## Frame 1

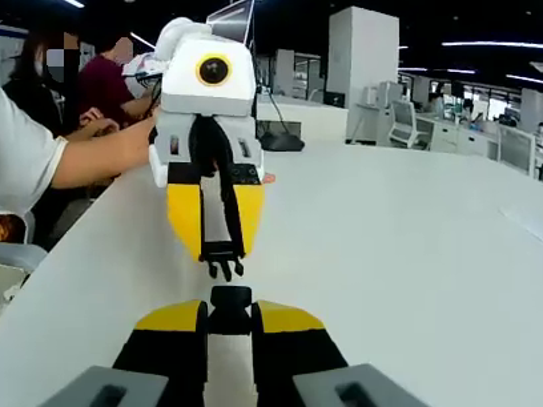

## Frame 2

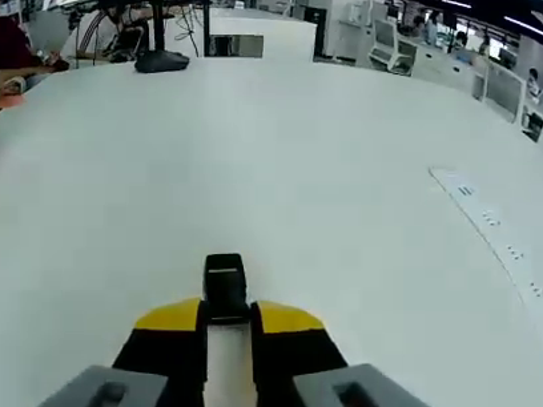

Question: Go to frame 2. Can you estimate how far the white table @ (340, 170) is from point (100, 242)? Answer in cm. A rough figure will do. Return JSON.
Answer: {"value_cm": 21}

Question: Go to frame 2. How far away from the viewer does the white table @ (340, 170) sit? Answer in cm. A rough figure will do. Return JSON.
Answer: {"value_cm": 26}

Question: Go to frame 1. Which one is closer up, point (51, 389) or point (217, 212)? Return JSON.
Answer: {"value": "point (51, 389)"}

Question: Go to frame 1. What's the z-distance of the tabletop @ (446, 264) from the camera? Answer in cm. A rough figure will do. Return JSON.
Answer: {"value_cm": 24}

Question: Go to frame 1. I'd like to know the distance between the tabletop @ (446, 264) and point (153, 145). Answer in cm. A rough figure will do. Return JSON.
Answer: {"value_cm": 29}

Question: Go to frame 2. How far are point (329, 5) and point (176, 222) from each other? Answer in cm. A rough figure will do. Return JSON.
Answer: {"value_cm": 488}

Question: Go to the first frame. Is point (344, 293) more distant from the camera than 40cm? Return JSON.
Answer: {"value": false}

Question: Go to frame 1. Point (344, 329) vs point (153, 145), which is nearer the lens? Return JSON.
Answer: {"value": "point (344, 329)"}

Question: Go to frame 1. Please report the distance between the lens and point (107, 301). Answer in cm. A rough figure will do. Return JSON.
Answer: {"value_cm": 15}

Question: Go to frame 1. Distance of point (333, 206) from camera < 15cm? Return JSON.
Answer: {"value": false}

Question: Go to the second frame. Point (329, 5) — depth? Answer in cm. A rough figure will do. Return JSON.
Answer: {"value_cm": 370}

